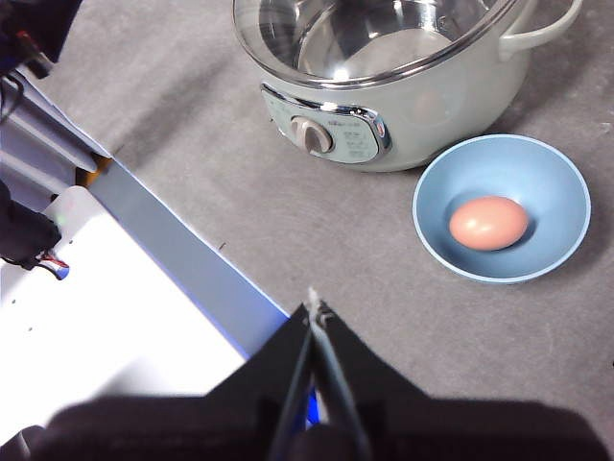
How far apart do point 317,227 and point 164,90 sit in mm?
311

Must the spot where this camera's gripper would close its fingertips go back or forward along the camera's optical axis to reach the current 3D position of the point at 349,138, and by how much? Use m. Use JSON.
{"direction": "forward", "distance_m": 0.221}

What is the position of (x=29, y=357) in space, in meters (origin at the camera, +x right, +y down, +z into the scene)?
(-0.309, 0.139, 0.469)

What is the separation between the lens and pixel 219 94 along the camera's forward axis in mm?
544

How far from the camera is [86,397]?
430 mm

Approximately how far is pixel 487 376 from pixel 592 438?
0.304 metres

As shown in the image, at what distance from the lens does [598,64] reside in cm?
40.4

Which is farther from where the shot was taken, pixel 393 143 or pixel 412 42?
pixel 412 42

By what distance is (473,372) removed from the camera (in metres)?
0.333

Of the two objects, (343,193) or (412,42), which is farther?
(412,42)

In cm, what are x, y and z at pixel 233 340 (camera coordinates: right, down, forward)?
(-7.7, 10.5, 41.0)

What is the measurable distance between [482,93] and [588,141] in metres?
0.120

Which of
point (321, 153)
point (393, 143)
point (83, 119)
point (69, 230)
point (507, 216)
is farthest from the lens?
point (83, 119)

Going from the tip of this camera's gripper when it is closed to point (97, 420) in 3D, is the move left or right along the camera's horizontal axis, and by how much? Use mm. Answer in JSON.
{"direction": "left", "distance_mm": 27}

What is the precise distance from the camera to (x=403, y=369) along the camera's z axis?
34.9cm

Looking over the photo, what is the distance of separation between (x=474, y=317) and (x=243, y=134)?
0.318 metres

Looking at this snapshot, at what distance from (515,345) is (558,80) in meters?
0.254

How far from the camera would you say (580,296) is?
0.332m

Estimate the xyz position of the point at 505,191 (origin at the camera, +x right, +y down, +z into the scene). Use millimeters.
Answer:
(161, -32, 368)

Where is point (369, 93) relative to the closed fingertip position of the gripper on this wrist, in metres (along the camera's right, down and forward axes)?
(0.040, -0.123, 0.177)

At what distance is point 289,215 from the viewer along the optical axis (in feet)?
1.446

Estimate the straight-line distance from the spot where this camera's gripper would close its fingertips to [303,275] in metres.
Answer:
0.276

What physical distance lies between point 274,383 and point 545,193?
33.2cm

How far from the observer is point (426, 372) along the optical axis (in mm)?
343

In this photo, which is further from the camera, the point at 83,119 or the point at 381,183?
the point at 83,119

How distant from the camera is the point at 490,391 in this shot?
1.064 feet

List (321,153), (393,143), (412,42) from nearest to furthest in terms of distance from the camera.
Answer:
(393,143), (321,153), (412,42)
